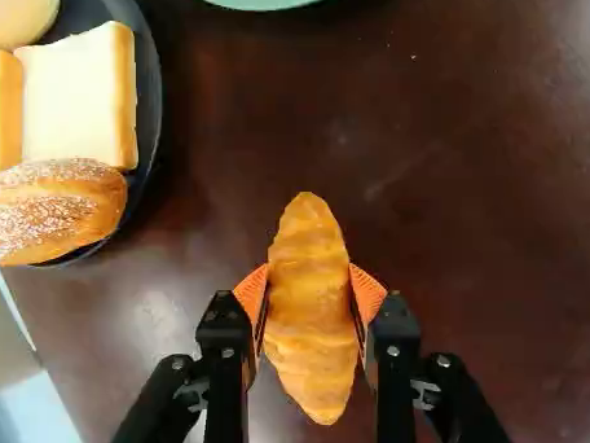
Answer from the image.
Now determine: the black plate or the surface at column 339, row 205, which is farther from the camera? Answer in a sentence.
Comparing the surface at column 339, row 205 and the black plate, the more distant object is the black plate.
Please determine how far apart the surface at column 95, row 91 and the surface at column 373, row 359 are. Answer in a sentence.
The actual distance between the surface at column 95, row 91 and the surface at column 373, row 359 is close to 26.5 cm.
